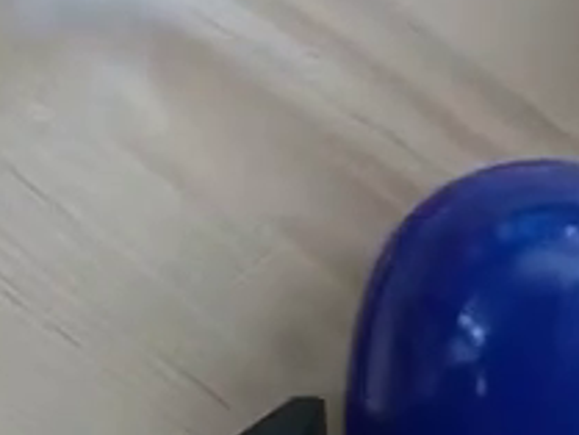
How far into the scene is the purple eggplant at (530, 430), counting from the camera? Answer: About 0.085 meters.
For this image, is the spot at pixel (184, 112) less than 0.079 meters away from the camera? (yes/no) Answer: No.
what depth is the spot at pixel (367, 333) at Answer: About 0.099 meters.
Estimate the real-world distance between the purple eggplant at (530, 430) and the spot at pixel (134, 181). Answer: About 0.061 meters.
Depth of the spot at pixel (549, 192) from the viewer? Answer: About 0.090 meters.
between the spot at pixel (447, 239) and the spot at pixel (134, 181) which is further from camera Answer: The spot at pixel (134, 181).
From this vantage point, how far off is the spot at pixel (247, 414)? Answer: About 0.117 meters.
